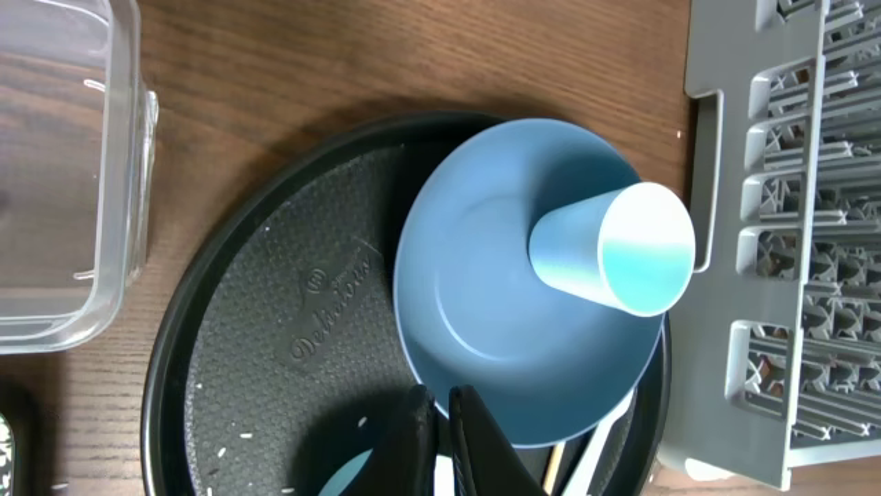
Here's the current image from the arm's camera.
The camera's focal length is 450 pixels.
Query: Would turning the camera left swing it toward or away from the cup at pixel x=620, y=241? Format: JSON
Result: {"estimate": "away from"}
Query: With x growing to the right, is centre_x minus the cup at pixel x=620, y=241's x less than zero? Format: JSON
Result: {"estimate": "yes"}
